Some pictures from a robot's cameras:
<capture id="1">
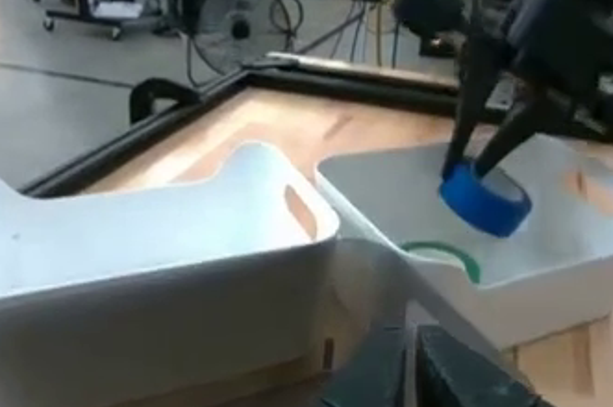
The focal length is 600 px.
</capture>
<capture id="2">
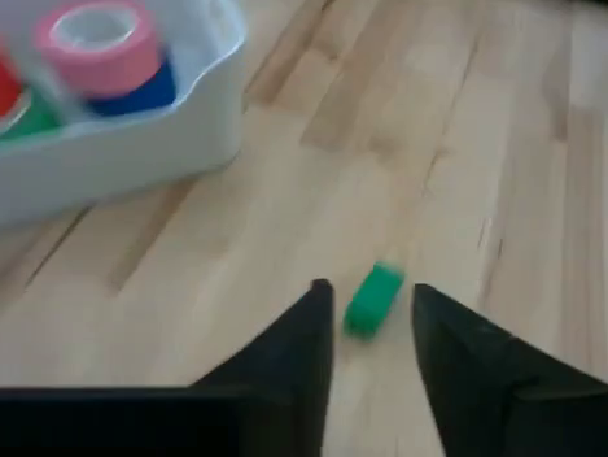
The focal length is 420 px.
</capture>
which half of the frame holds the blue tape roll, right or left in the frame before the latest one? right
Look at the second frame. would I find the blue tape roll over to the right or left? left
